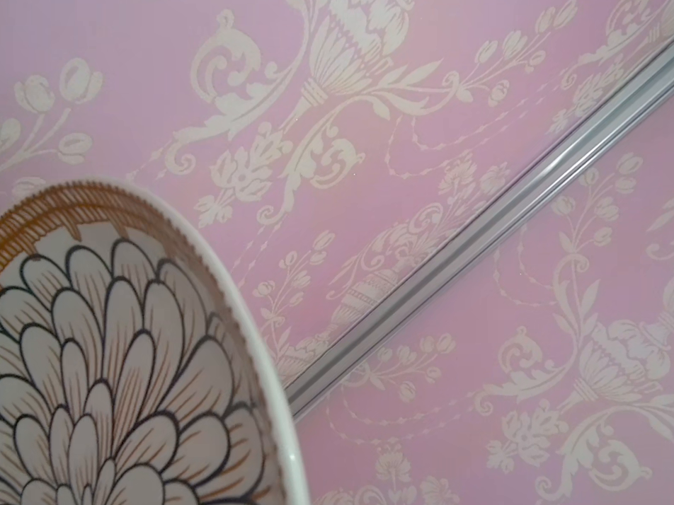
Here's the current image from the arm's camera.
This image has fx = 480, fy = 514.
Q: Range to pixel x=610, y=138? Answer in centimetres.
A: It's roughly 56.7 centimetres from the lens.
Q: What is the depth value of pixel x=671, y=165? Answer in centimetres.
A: That's 54.5 centimetres.
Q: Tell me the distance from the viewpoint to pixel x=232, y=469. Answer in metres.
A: It's roughly 0.120 metres from the lens.
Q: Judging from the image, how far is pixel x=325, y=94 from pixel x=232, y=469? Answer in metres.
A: They're about 0.286 metres apart.
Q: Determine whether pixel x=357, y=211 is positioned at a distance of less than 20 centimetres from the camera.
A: No
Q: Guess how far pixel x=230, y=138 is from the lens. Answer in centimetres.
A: Close to 33.7 centimetres.
